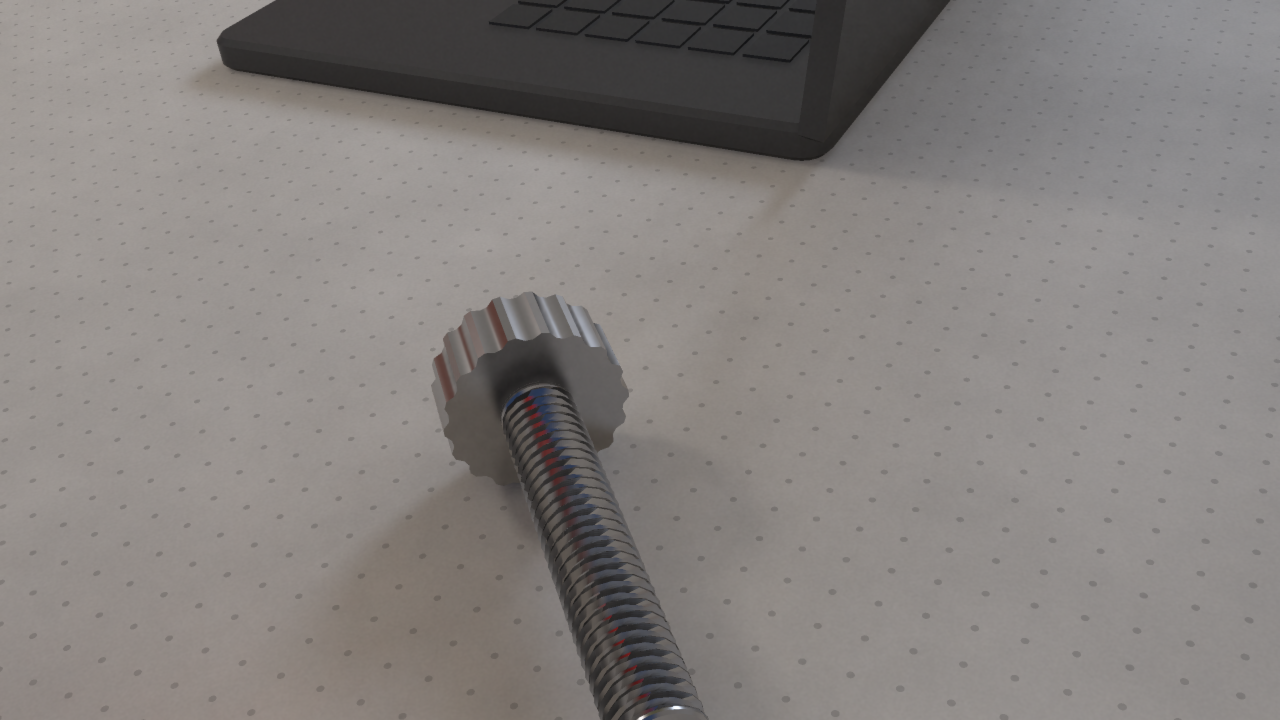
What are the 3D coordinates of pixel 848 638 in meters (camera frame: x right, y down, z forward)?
(0.038, 0.050, 0.237)

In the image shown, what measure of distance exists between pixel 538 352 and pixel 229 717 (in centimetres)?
8.7

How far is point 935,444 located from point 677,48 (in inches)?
7.62

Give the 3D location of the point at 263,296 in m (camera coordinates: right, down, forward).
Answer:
(-0.099, -0.017, 0.347)

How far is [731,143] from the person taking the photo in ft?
1.264

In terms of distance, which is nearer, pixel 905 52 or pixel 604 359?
pixel 604 359

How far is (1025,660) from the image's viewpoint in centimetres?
22.9

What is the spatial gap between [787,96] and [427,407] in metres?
0.153

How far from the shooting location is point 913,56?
1.409 feet

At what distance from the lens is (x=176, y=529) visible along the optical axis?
0.276 m

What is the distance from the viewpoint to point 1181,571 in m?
0.243

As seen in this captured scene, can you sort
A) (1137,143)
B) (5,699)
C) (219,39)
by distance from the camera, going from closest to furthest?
(5,699) < (1137,143) < (219,39)

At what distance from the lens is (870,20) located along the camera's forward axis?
14.61 inches

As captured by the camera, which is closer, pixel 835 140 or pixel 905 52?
pixel 835 140

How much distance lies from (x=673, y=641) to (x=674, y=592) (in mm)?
36

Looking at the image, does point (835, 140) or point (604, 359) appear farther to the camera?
point (835, 140)

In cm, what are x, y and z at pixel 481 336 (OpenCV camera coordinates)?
(-3.1, -0.5, 25.9)

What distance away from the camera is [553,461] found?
244mm

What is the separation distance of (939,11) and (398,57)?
0.184 m

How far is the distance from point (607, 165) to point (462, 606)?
0.174 meters

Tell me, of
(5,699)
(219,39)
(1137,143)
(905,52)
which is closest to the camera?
(5,699)

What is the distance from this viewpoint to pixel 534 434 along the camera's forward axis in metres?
0.250

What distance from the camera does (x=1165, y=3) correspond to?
0.445 m
